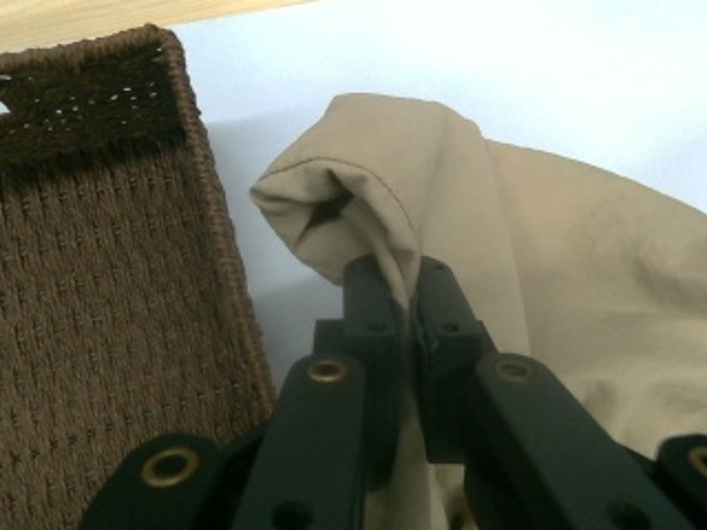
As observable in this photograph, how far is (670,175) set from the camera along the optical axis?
41.5cm

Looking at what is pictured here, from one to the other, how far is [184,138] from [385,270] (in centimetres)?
28.2

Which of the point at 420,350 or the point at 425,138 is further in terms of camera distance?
the point at 425,138

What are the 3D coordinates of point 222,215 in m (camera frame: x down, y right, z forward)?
(-0.024, -0.063, 0.230)

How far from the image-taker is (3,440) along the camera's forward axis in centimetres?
30.3

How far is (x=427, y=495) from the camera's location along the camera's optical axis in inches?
3.43

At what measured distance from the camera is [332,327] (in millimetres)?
87

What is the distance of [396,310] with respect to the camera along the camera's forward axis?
9.3 cm

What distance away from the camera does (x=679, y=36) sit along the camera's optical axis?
0.428m

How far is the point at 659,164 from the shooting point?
414mm

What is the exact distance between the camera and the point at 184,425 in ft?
1.053

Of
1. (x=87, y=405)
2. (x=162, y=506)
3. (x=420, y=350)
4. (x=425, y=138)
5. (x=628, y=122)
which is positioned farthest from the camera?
(x=628, y=122)

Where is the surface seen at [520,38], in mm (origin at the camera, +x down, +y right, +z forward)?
(-189, 139, 399)

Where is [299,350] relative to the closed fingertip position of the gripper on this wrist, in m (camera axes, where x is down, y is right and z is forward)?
(0.053, -0.047, 0.230)

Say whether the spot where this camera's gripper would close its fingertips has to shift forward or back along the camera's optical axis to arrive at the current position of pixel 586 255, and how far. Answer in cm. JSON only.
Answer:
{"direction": "forward", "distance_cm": 8.1}

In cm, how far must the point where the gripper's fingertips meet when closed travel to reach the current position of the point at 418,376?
3.0

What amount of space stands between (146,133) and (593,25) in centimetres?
37.8

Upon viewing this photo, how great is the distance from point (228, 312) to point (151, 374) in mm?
65

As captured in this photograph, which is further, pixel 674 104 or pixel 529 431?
pixel 674 104

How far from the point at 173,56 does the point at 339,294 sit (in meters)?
0.191

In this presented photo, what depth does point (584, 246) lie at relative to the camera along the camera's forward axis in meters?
0.195

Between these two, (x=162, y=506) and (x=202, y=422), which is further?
(x=202, y=422)

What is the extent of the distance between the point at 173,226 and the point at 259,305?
0.081 metres

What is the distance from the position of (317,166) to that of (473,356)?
5.1 centimetres

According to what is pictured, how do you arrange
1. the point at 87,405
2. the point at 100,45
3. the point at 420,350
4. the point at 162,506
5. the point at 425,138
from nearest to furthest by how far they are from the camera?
the point at 162,506
the point at 420,350
the point at 425,138
the point at 100,45
the point at 87,405

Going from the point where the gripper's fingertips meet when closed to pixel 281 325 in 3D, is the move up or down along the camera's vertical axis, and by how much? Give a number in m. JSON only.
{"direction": "down", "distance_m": 0.036}

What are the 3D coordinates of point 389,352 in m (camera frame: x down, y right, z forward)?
(0.015, 0.006, 0.080)
